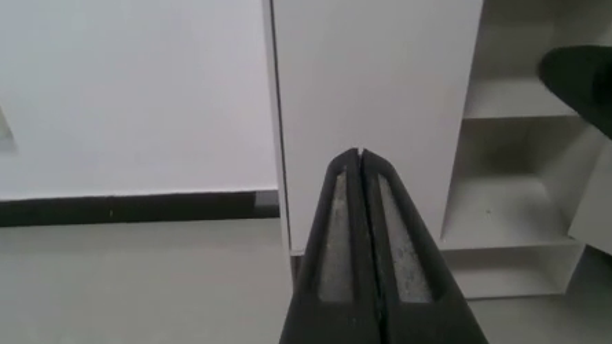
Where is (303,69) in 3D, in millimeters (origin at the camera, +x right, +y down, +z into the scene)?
(-3, -97, 428)

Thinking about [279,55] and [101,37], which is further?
[101,37]

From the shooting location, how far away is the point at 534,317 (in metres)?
0.619

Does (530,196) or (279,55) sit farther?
(530,196)

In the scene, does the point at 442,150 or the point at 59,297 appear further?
the point at 59,297

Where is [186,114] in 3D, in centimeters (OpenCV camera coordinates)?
(-17.9, -8.5, 67.8)

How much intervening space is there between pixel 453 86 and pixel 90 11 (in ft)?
1.560

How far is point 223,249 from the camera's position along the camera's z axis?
71.5 cm

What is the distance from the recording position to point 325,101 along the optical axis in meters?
0.448

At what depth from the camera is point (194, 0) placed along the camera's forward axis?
1.956 feet

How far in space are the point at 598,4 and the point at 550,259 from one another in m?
0.354

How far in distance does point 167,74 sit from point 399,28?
368 millimetres

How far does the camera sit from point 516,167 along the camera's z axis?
0.679 meters

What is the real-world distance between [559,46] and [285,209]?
435 mm

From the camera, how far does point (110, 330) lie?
613mm

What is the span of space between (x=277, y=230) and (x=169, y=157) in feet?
0.682

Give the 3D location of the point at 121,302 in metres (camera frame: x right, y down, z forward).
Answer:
(-0.267, 0.188, 0.649)

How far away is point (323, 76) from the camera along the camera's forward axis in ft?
1.420

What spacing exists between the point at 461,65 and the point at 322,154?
0.546 ft

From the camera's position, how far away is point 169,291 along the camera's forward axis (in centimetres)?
66.0

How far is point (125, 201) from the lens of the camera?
74.4 centimetres
